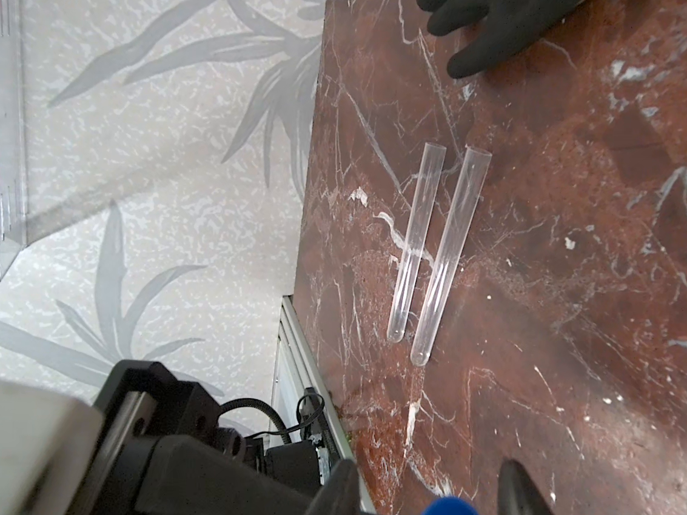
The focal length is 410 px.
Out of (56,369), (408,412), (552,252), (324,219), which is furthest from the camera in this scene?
(56,369)

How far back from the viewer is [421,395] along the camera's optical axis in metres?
0.302

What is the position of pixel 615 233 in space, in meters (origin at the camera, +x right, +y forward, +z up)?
(0.113, 0.152, 0.009)

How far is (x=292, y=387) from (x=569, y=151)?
0.560 metres

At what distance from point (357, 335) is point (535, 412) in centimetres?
24.5

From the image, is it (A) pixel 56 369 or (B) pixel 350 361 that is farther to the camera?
(A) pixel 56 369

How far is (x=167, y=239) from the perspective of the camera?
2.202 ft

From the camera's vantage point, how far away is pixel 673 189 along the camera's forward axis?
5.09 inches

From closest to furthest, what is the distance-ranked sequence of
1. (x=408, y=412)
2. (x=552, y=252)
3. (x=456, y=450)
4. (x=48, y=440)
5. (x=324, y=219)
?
(x=48, y=440) → (x=552, y=252) → (x=456, y=450) → (x=408, y=412) → (x=324, y=219)

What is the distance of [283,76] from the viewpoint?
0.619m

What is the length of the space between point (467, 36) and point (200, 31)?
0.446 meters

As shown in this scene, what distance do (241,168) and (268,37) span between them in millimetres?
180

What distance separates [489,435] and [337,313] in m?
0.276

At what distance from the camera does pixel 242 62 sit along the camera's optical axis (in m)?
0.602

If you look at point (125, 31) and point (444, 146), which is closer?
point (444, 146)

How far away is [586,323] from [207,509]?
0.507ft

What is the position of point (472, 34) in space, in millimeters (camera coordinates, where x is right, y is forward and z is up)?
(81, 243, 131)

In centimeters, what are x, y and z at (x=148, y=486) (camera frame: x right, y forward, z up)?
(-5.3, 13.1, -6.0)

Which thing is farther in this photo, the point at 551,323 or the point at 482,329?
the point at 482,329

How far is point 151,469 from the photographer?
0.134m

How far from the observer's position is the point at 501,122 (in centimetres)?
21.8

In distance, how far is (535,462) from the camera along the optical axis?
195mm

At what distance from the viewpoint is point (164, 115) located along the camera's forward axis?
0.607 m
